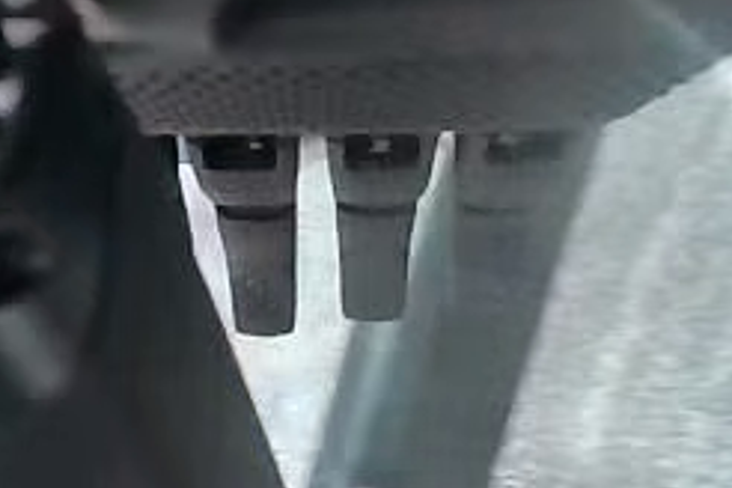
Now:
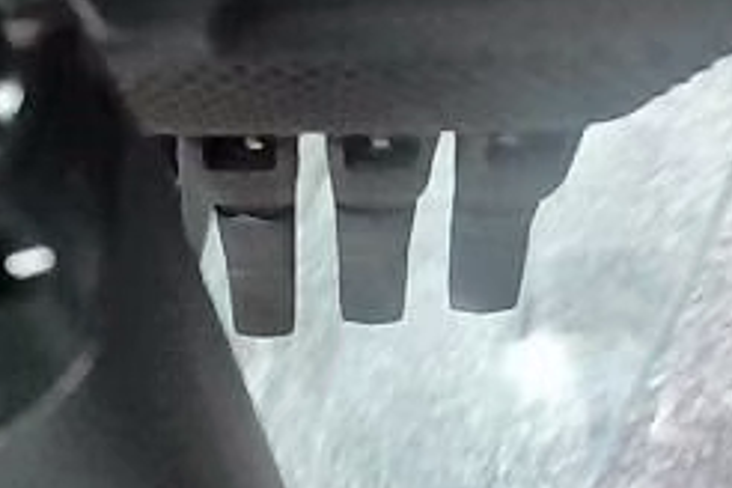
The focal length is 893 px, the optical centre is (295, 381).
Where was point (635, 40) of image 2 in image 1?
on the gripper
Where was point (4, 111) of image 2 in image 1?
moved
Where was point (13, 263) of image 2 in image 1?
moved
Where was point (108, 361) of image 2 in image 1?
on the gripper
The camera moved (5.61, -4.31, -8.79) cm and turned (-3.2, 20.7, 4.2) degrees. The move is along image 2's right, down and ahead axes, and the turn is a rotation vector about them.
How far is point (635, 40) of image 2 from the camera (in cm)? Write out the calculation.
Same point in image 1: it moves with the camera, so can't triangulate
Depth ≈ 6.9 cm
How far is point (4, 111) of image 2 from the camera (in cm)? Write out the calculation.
Same point in image 1: it moved, so can't triangulate
Depth ≈ 6.2 cm
